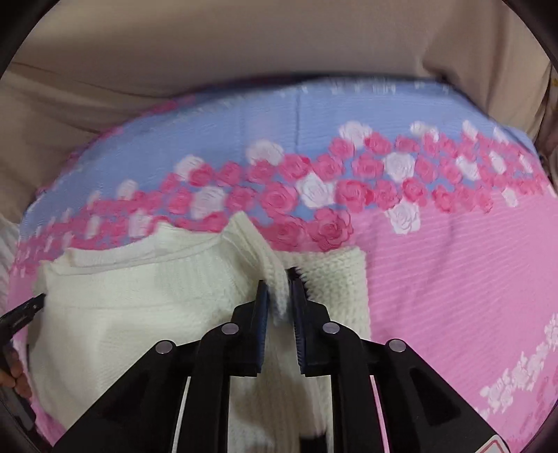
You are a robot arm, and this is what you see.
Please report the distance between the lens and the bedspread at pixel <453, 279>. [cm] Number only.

14.9

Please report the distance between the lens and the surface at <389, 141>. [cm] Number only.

21.5

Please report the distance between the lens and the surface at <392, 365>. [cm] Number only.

6.2

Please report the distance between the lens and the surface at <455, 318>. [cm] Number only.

13.5

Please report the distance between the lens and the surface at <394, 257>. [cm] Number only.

16.7

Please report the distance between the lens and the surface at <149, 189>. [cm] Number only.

24.3

